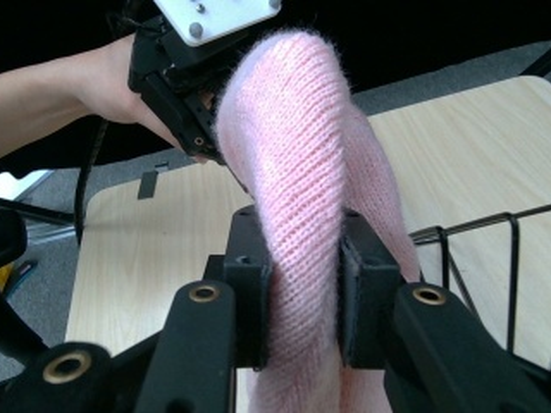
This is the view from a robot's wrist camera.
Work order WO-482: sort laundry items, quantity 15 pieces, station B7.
Verify: the knit at (307, 181) has smaller depth from the camera than the surface at (534, 198).
yes
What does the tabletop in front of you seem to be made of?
Light wood or wood laminate
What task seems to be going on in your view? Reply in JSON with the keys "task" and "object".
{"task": "gripping and handling a knitted item", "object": "pink knitted fabric"}
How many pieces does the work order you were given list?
The work order lists 15 pieces.
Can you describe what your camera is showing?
A black gripper holds a fuzzy pink knitted item above a light wooden table, while a person's hand holds another black device behind it and part of a black wire rack shows on the right.
